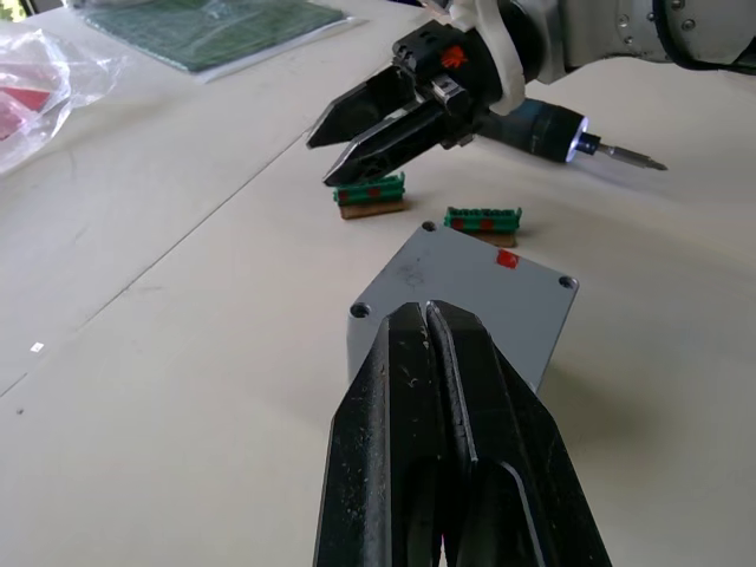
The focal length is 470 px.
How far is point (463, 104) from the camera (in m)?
0.245
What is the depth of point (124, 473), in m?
0.191
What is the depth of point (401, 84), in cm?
26.9
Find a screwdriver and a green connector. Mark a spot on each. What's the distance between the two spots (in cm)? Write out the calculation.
Screwdriver: at (547, 130), depth ≈ 35.2 cm
Green connector: at (384, 189), depth ≈ 30.7 cm
Difference in the image plane ≈ 13.6 cm
Depth difference = 35.2 - 30.7 = 4.5 cm
Distance = √(difference in the image plane² + depth difference²) = √(13.6² + 4.5²) = 14.3 cm
